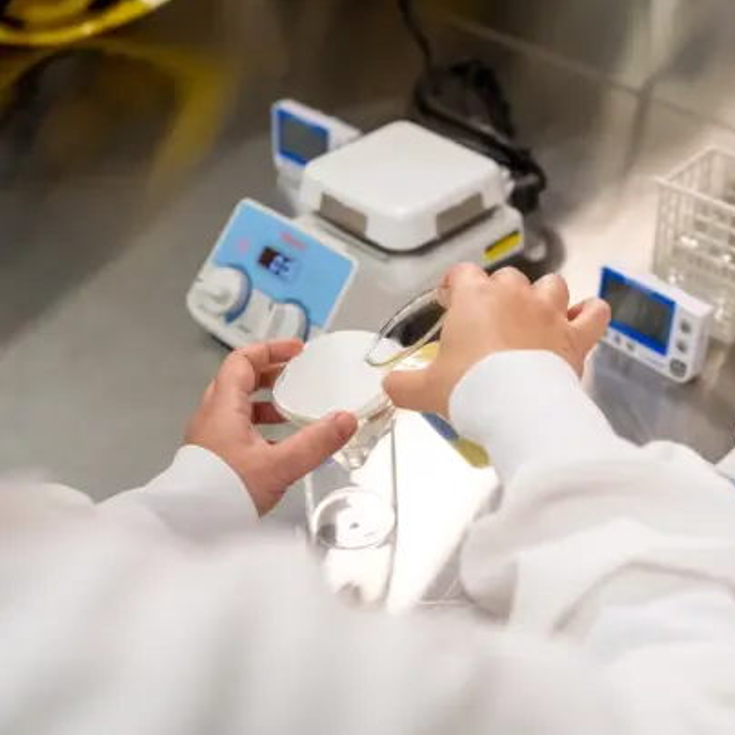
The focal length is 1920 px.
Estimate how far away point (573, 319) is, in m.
1.27
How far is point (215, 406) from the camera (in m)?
1.32
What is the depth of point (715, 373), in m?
1.50
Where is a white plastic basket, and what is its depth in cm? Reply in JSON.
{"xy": [726, 235], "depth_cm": 150.1}
